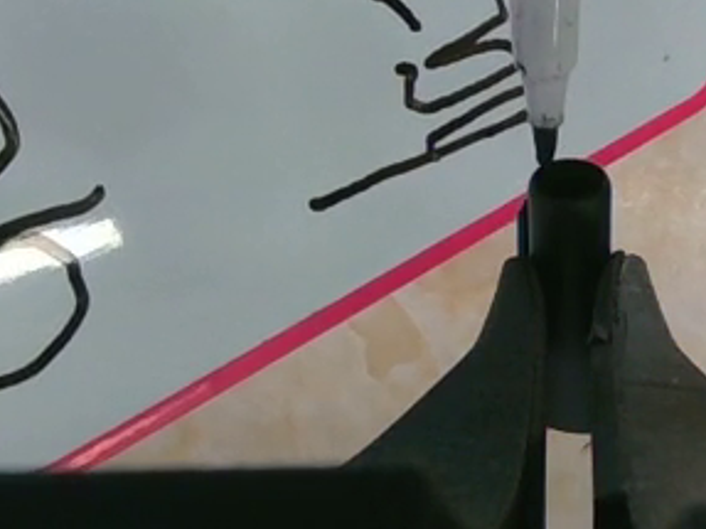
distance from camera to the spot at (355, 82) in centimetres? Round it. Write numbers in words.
Twenty-seven centimetres.
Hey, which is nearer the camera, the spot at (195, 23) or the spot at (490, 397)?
The spot at (490, 397).
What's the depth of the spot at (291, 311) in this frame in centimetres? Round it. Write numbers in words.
Twenty-seven centimetres.
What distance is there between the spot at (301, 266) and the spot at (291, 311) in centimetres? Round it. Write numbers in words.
One centimetre.
